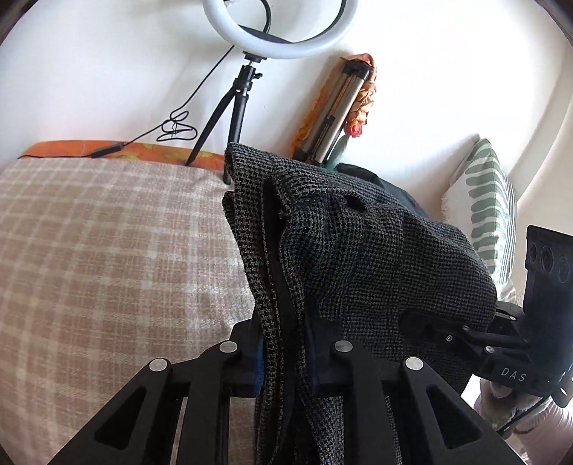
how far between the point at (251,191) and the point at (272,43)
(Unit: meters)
0.318
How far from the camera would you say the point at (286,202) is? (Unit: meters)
0.093
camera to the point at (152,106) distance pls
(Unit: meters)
0.350
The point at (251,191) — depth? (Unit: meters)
0.096
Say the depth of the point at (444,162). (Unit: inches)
23.7
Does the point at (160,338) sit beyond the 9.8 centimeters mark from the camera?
yes
